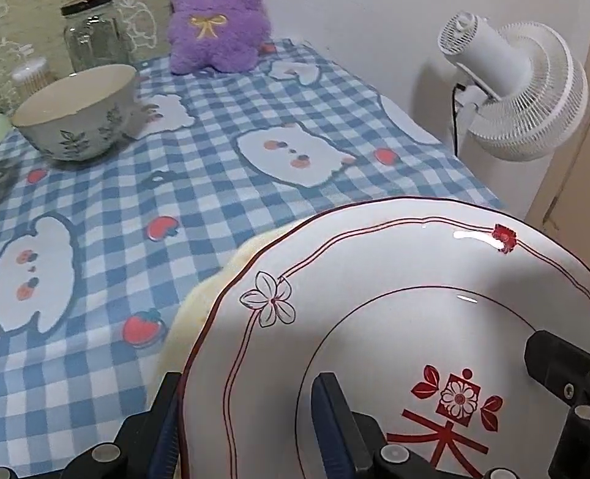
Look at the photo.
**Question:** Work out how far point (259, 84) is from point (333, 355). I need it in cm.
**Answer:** Around 36.4 cm

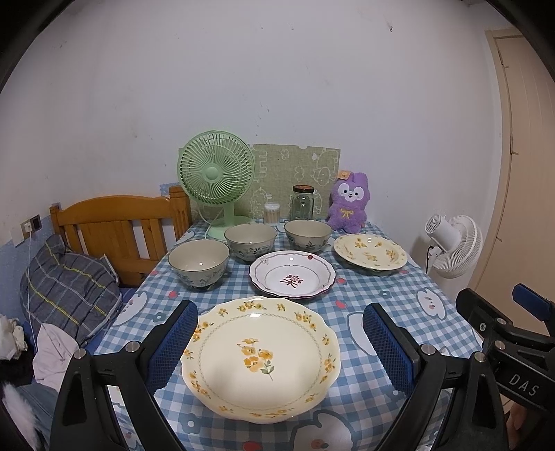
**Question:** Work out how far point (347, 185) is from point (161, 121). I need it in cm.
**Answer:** Around 73.6 cm

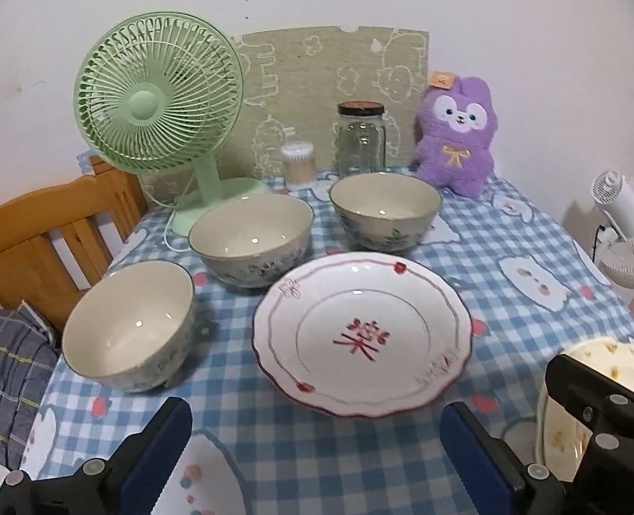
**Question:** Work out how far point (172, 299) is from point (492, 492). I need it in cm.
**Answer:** Around 26.9 cm

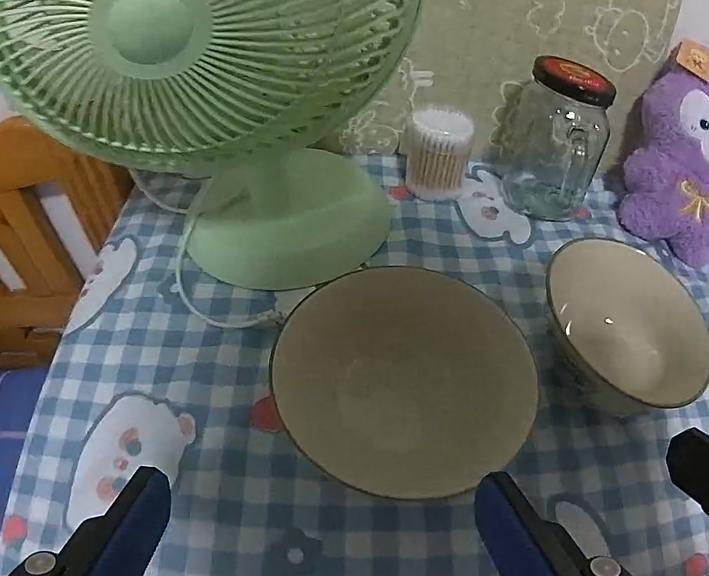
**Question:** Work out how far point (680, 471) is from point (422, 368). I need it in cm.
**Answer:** Around 15.6 cm

